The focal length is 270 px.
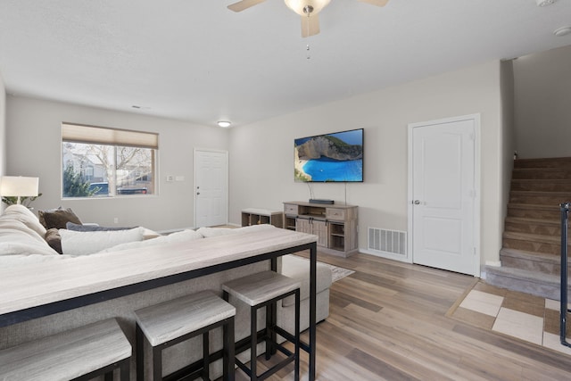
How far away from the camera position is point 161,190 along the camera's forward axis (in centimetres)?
610

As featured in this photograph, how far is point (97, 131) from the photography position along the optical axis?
5285 millimetres

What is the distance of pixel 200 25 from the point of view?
2461 mm

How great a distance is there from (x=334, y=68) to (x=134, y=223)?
5007 mm

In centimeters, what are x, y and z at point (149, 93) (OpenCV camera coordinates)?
(-216, -154, 429)

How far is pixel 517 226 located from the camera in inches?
134

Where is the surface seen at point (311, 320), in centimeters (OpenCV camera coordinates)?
(16, 78, 162)

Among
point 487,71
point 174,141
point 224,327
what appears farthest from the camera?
point 174,141

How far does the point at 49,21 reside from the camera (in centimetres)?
238

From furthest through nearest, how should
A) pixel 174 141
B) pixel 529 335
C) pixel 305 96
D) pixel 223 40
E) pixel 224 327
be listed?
pixel 174 141 > pixel 305 96 > pixel 223 40 > pixel 529 335 > pixel 224 327

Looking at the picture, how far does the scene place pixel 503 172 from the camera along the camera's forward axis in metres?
3.34

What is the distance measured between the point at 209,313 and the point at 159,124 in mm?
5749

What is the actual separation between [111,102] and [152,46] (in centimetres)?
257

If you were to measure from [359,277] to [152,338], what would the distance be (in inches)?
108

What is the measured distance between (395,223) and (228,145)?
4.81 metres

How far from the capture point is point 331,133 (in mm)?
4801

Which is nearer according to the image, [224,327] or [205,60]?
[224,327]

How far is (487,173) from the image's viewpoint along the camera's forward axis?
3258 mm

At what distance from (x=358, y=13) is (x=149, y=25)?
6.11 ft

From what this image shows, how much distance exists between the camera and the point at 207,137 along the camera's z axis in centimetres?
684

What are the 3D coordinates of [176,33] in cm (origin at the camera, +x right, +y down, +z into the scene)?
(-105, -150, 258)

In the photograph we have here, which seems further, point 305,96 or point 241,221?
point 241,221

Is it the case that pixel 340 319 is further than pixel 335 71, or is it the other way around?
pixel 335 71
